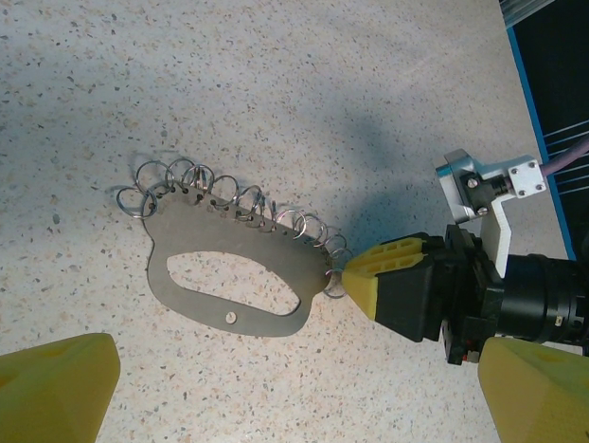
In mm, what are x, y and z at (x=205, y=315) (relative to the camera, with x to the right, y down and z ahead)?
(-57, 60, 235)

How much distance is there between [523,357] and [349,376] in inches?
9.20

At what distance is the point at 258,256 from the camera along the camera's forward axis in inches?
10.50

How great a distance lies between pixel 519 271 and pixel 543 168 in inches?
2.80

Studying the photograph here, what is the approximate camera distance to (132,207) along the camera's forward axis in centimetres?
22.4

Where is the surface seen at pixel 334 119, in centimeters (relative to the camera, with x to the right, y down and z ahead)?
(3.8, -9.5, 34.5)

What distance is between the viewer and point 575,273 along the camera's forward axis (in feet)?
0.786

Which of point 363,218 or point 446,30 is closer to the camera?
point 363,218

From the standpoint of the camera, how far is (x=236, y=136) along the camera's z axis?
0.913 feet

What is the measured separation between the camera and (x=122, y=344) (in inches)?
8.07

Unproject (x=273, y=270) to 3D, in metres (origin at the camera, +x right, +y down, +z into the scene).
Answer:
(-0.016, 0.036, 0.271)

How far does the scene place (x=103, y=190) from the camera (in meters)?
0.216

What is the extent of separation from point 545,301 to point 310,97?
241mm

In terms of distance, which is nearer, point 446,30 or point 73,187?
point 73,187

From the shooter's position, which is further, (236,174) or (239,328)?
(236,174)

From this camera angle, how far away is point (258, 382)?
24.7cm

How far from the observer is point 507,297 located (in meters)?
0.238

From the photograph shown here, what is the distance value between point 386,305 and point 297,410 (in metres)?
0.096

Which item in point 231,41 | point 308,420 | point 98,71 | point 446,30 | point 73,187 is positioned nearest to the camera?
point 73,187

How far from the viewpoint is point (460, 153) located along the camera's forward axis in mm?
243

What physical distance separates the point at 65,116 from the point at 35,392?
7.62 inches

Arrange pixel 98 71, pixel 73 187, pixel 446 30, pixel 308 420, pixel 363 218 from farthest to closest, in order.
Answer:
pixel 446 30
pixel 363 218
pixel 308 420
pixel 98 71
pixel 73 187
